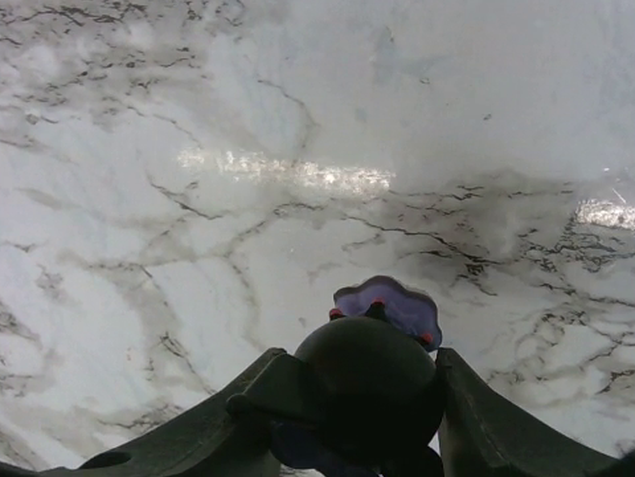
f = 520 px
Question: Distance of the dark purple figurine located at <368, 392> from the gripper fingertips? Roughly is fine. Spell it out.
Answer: Three centimetres

